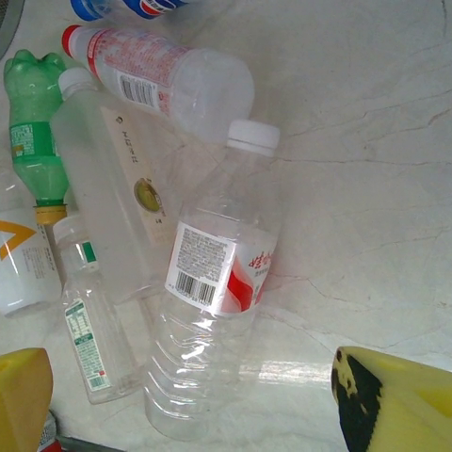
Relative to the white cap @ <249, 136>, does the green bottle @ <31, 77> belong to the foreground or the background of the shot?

the background

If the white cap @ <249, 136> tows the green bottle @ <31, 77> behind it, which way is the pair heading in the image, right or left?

right

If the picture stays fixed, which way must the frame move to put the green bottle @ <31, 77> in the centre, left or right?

left

